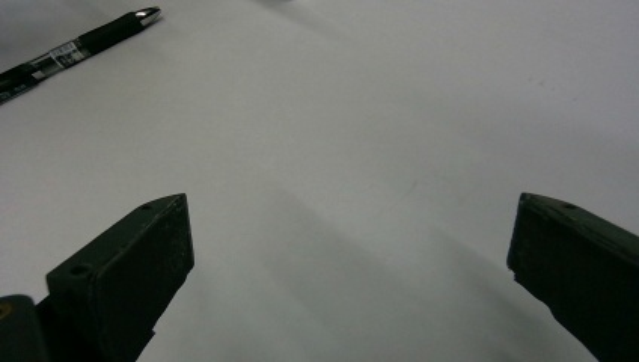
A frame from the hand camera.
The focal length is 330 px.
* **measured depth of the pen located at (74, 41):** 209 mm
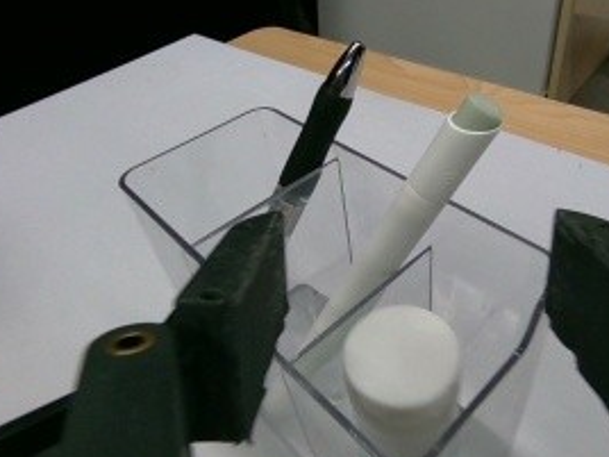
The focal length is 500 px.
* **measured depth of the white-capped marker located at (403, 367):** 101 mm
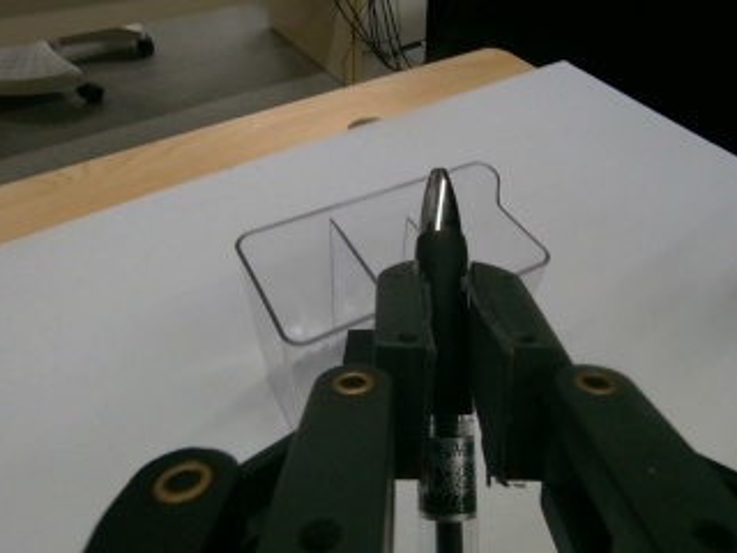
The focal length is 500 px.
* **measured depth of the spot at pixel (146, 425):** 257 mm
